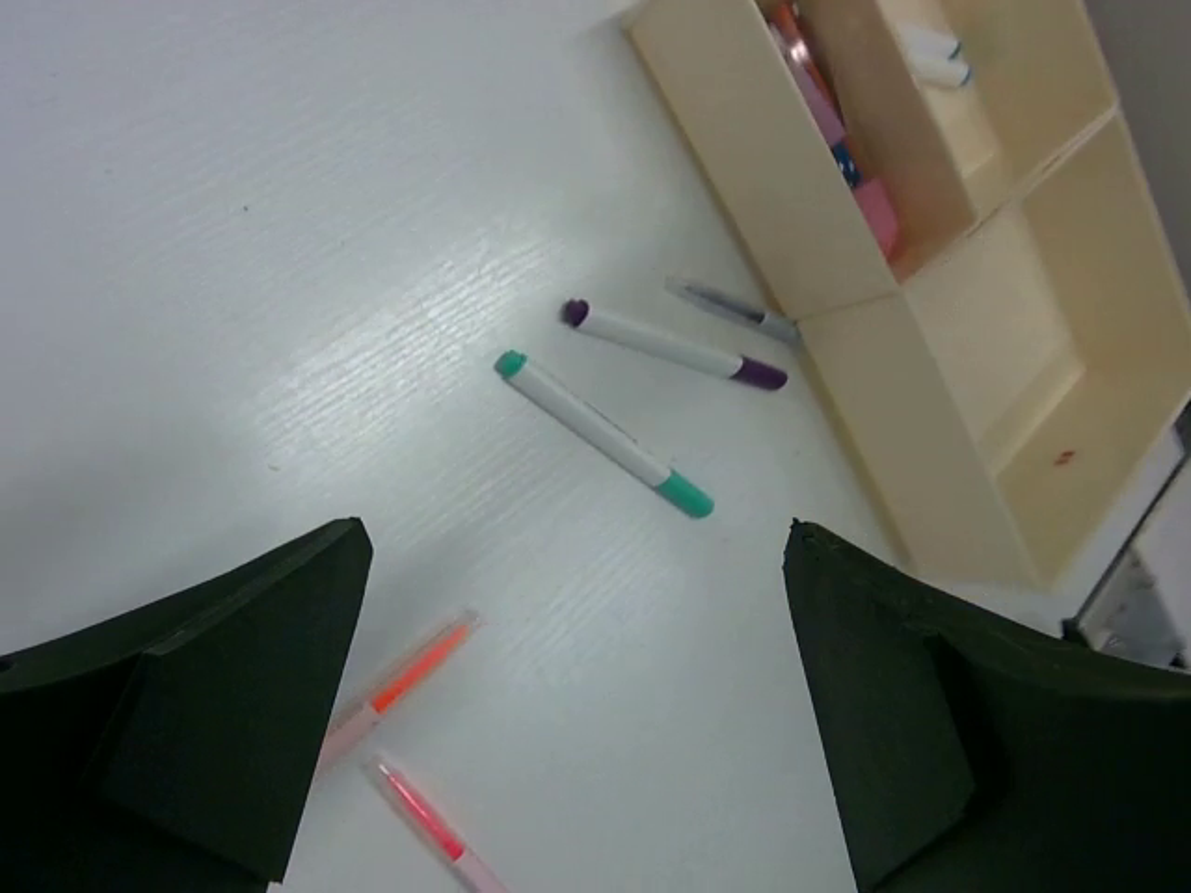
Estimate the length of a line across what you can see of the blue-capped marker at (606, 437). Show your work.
Real span ≈ 12.3 cm
Edges: (501, 358), (707, 514)
Span in the image = √((707 - 501)² + (514 - 358)²) = 258 px
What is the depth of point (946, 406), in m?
0.332
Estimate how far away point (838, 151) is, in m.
0.344
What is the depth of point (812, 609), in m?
0.131
